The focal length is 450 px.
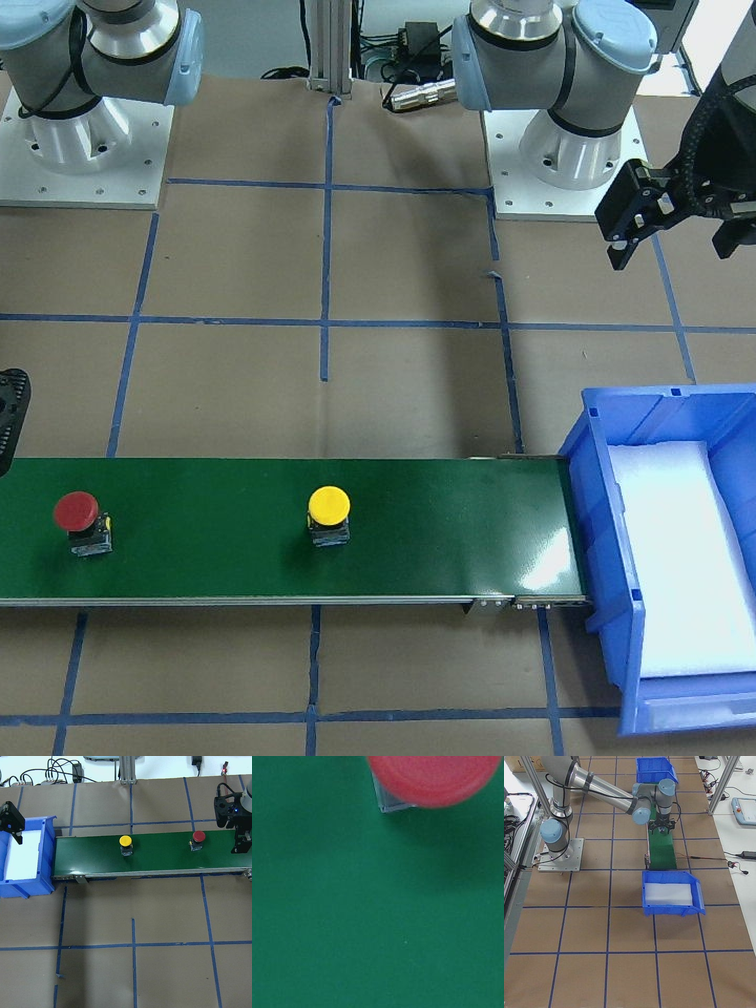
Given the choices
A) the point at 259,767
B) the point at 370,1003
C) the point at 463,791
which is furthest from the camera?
the point at 370,1003

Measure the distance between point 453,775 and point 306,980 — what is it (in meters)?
0.117

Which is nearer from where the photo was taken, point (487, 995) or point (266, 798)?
point (266, 798)

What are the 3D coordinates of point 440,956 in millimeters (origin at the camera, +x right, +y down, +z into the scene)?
(28, 34, 207)

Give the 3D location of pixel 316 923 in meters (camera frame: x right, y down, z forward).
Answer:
(-0.028, 0.019, 0.198)

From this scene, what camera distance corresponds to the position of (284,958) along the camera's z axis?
19.9cm

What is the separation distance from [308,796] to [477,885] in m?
0.084

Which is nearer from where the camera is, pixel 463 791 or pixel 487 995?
pixel 463 791

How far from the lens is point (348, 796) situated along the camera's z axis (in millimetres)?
191

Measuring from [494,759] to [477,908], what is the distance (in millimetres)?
87

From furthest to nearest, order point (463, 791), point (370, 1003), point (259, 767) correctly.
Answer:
point (370, 1003)
point (259, 767)
point (463, 791)

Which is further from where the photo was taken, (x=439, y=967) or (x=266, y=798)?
(x=439, y=967)

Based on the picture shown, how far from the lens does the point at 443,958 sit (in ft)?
0.681

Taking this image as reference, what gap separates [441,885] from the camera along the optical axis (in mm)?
202

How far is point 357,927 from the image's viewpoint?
0.659 ft

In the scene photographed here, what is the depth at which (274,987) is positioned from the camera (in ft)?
0.659

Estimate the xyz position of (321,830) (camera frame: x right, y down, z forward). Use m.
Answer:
(-0.024, -0.022, 0.192)

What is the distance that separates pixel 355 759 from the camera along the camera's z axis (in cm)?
18.9

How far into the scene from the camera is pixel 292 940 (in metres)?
0.198

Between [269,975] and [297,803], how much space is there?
0.078 metres

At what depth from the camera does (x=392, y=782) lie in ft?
0.429

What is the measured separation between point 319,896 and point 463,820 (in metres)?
0.071

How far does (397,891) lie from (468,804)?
0.048 m
